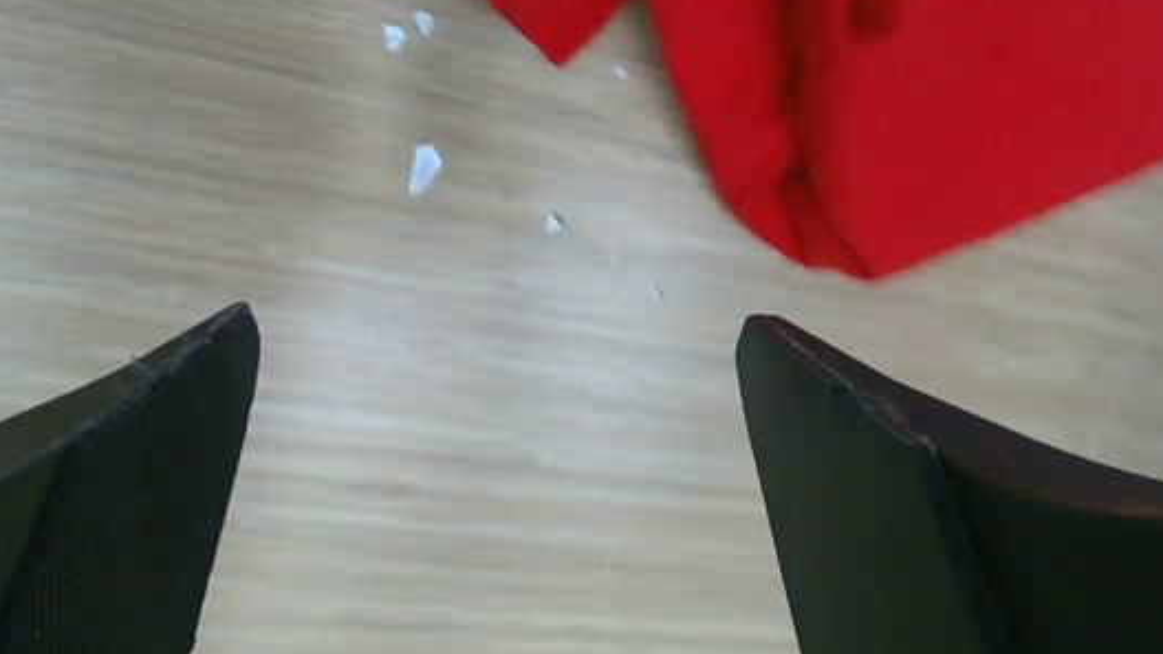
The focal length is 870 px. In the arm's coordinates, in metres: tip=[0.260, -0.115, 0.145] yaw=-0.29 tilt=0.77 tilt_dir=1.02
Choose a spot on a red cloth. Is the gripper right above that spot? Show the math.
Red cloth: pixel (921, 53)
Spot straight below the gripper: (407, 225)
Error right in the image ~ 0.156 m
Error up in the image ~ 0.054 m
Image right, in the arm's axes = (cos(yaw), sin(yaw)) = (cos(-0.29), sin(-0.29)) = (0.958, -0.286)
Image up, in the arm's axes = (-sin(yaw), cos(yaw)) = (0.286, 0.958)
Move = error right * image right + error up * image up = 0.156 * (0.958, -0.286) + 0.054 * (0.286, 0.958) = (0.165, 0.007) m
New position = tip + move = (0.260, -0.115) + (0.165, 0.007) = (0.425, -0.108) m
Length of the move = sqrt(0.165**2 + 0.007**2) = 0.165 m
Lined up (within 0.02 m)? 0.165 >= 0.02, so no
